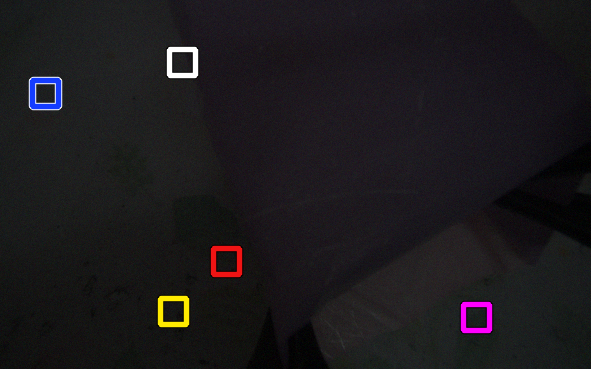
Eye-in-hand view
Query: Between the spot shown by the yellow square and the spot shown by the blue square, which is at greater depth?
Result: The spot shown by the blue square
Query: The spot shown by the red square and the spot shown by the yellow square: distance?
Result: 0.035 metres
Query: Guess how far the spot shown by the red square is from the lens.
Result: 0.122 metres
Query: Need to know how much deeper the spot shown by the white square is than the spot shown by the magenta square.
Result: 0.027 metres
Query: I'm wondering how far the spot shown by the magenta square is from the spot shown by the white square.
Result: 0.254 metres
